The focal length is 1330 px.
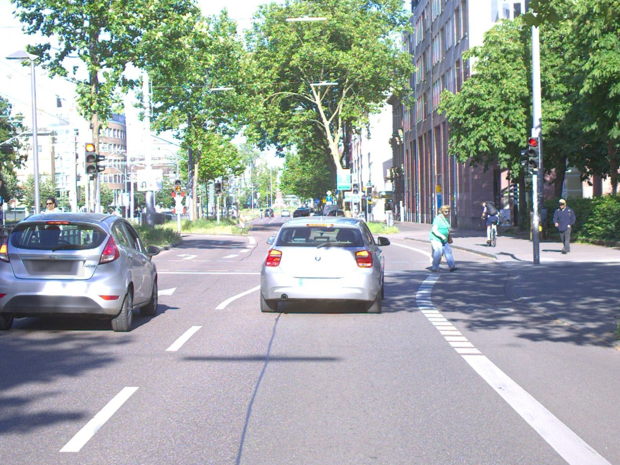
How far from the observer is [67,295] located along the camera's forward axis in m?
15.5

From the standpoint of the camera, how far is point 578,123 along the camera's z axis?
54.8m

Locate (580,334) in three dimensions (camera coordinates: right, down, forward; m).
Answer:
(3.37, 1.26, 16.63)

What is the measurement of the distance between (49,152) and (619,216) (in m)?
22.7

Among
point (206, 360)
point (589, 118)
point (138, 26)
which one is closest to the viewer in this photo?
point (206, 360)

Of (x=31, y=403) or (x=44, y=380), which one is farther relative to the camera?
(x=44, y=380)

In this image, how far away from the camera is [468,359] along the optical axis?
13.7 metres

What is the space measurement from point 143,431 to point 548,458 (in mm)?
2820

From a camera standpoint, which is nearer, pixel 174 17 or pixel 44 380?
pixel 44 380

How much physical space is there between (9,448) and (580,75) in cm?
4298

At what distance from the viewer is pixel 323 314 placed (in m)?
19.6

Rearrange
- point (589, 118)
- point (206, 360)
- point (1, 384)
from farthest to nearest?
point (589, 118) → point (206, 360) → point (1, 384)

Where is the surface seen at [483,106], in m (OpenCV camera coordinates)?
(7.21, -5.18, 55.26)

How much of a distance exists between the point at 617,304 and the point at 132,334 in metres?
8.15

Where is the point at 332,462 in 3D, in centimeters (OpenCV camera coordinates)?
(14, 139, 815)

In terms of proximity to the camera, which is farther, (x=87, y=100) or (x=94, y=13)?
(x=87, y=100)

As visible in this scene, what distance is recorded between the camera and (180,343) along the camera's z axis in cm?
1509

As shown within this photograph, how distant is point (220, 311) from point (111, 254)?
415 cm

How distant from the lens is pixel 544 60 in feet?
182

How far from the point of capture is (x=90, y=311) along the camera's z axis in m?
15.5

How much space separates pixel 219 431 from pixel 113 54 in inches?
1218

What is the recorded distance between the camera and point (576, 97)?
164ft

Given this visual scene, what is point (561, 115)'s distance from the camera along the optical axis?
55.0 metres
